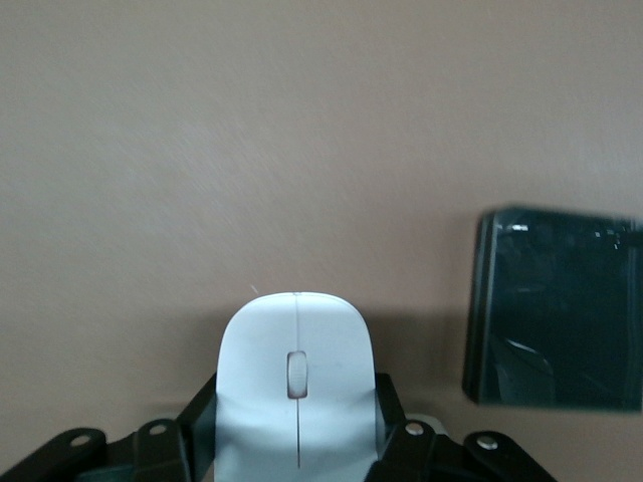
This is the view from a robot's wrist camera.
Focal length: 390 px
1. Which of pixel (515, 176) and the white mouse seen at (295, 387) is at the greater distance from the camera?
pixel (515, 176)
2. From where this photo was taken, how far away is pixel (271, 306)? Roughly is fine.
approx. 0.15 meters
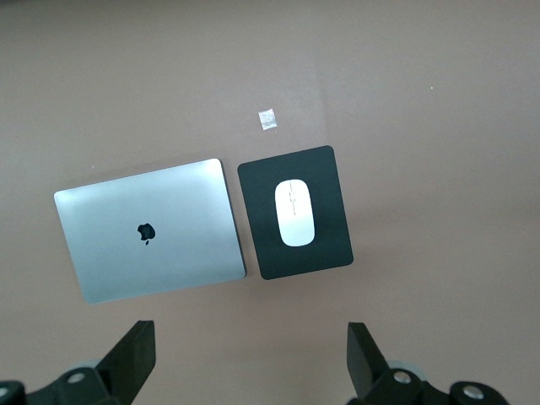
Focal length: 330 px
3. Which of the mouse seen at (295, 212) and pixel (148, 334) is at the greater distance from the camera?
the mouse seen at (295, 212)
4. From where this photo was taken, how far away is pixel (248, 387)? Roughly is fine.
approx. 0.61 meters
